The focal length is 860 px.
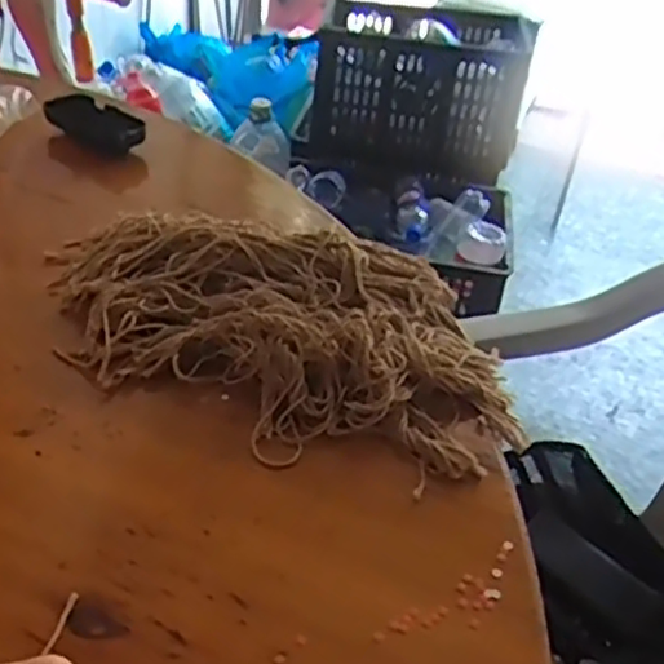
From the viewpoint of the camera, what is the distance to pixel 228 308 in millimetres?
582

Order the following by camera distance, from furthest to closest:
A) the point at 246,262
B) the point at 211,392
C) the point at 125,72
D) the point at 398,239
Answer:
1. the point at 125,72
2. the point at 398,239
3. the point at 246,262
4. the point at 211,392

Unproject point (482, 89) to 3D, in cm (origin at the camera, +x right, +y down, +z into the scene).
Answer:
(29.7, -47.9, 172.1)

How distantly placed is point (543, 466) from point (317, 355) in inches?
20.86

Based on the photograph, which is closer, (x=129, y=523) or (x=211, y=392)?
(x=129, y=523)

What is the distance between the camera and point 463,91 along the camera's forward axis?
173.9 cm

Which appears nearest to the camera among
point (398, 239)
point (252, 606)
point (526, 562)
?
point (252, 606)

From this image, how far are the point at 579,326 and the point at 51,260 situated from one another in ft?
1.813

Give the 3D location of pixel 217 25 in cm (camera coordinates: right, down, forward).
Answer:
(-35.9, -96.2, 269.9)

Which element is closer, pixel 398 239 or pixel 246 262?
pixel 246 262

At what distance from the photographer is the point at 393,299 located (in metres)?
0.614

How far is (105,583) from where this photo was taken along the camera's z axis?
0.434m

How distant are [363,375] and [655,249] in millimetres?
1956

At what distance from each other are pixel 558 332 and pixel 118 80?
4.949 feet

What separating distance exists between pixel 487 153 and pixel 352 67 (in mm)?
403

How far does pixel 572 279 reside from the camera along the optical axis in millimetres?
2121

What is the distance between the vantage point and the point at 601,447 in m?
1.683

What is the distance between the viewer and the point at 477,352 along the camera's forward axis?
1.959 ft

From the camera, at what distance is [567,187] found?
2.500 meters

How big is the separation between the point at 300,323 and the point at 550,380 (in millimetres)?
1355

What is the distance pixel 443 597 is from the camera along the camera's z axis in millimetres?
445

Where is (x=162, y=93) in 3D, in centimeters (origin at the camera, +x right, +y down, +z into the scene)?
(-42.4, -59.4, 213.6)
